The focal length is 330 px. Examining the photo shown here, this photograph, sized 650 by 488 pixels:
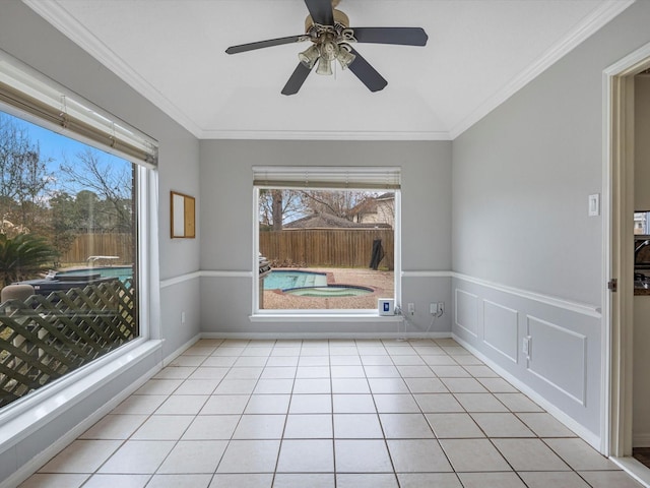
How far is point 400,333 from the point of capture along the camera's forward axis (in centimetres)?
396

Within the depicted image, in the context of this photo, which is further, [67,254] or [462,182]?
[462,182]

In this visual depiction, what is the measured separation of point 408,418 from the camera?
2.24 m

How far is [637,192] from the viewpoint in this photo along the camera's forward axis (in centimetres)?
194

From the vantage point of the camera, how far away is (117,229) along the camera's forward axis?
8.72 ft

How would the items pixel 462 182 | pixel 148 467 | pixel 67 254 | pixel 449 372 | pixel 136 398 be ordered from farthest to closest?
1. pixel 462 182
2. pixel 449 372
3. pixel 136 398
4. pixel 67 254
5. pixel 148 467

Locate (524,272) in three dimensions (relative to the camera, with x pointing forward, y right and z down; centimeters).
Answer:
(260, 157, 23)

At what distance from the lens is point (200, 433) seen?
2.07 m

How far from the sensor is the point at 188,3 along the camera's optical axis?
219 centimetres

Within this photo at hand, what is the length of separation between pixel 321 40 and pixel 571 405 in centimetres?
273

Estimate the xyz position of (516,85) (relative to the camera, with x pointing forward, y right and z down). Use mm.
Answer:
(2650, 1534, -1265)

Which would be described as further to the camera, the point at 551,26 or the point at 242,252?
the point at 242,252

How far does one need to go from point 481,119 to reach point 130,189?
331cm

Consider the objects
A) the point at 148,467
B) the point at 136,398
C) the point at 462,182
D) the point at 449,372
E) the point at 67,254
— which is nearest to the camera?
the point at 148,467

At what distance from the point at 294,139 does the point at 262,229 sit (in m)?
1.14

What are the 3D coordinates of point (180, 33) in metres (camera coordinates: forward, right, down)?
(2.42, -1.06, -1.54)

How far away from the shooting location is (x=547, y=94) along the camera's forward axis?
91.7 inches

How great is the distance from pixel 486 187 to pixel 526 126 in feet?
2.32

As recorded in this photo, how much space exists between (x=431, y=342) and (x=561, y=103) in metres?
2.66

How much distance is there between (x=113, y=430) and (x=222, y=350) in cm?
148

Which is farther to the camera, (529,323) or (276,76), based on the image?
(276,76)

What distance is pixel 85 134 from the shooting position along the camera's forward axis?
2096 millimetres

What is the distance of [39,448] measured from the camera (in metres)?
1.77
